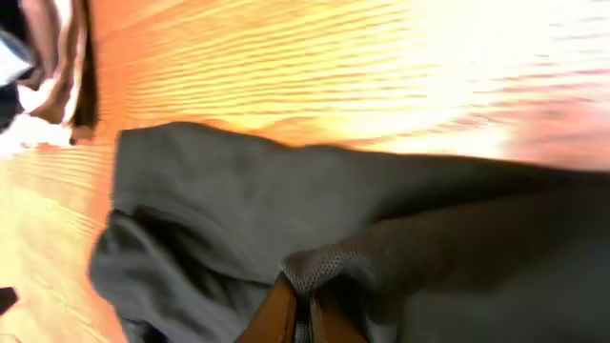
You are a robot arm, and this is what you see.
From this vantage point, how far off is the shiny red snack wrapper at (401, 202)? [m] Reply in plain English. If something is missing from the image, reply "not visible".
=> not visible
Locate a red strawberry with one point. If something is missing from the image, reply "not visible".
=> not visible
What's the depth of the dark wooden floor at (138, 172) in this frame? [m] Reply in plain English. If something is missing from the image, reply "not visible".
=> not visible
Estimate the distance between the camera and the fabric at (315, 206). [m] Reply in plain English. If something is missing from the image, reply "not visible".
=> I'd say 0.175 meters.
